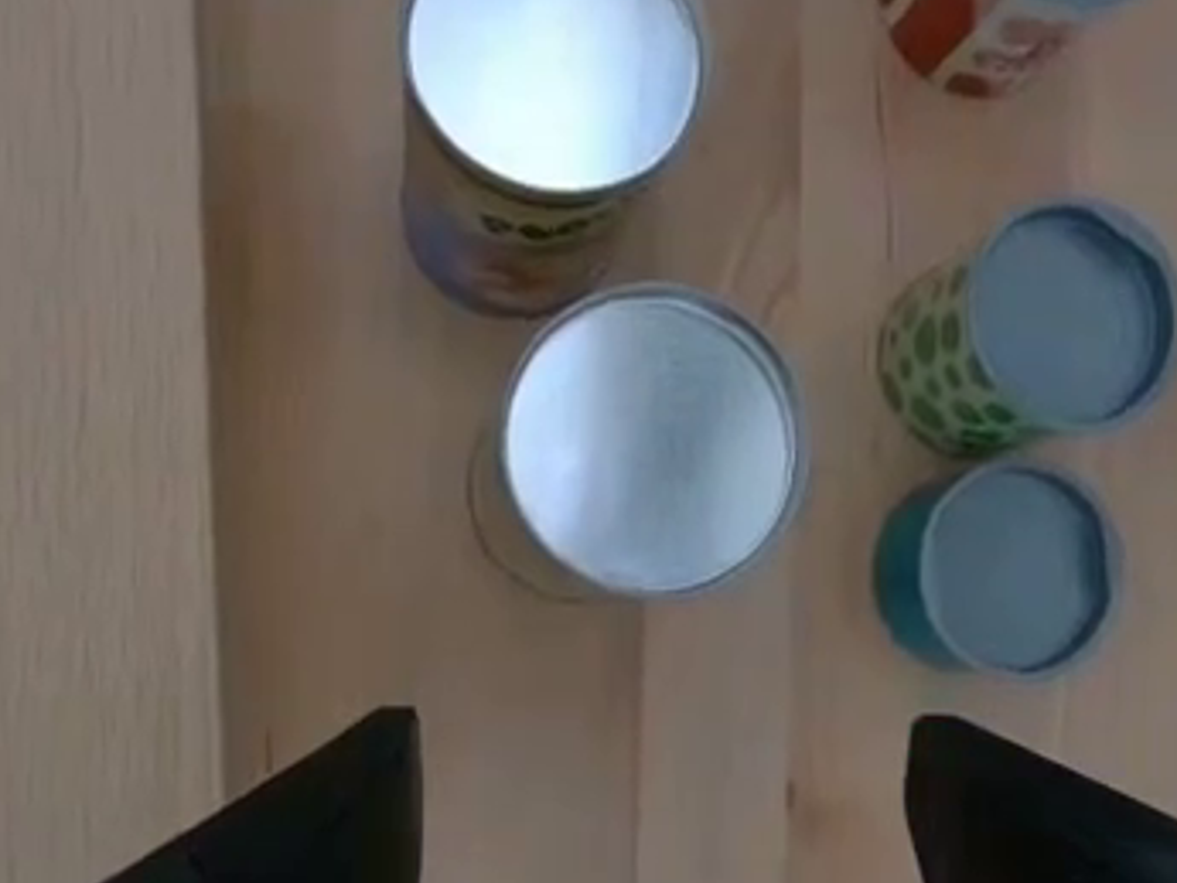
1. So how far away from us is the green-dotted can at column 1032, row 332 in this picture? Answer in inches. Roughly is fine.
12 in
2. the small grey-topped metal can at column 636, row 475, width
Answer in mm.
70 mm
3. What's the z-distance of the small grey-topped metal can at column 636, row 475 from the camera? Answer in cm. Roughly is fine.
24 cm
